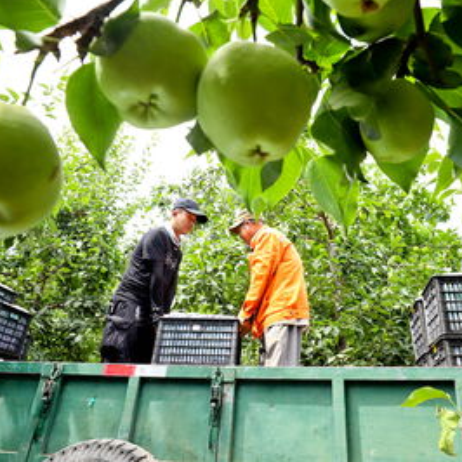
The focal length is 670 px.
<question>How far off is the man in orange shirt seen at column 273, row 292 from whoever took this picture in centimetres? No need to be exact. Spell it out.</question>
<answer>three hundred seventy-four centimetres</answer>
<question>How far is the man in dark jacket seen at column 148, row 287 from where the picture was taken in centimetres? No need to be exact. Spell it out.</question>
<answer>three hundred ninety-seven centimetres</answer>
